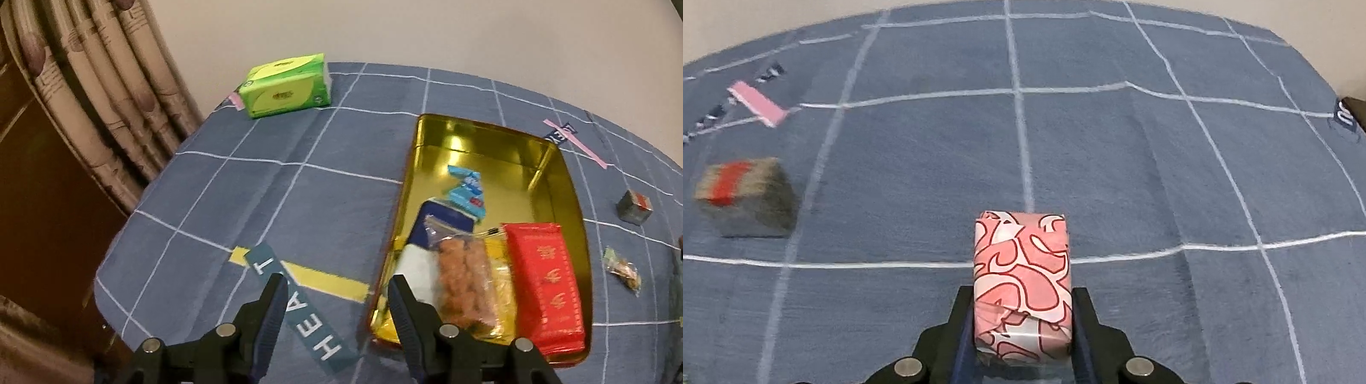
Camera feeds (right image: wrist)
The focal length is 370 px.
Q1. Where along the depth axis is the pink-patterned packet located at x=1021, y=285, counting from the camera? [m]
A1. 0.108 m

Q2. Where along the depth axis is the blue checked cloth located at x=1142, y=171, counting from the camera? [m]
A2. 0.194 m

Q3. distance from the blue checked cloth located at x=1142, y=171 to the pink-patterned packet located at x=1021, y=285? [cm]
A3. 11.7 cm

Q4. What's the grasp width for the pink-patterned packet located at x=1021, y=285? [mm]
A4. 29 mm

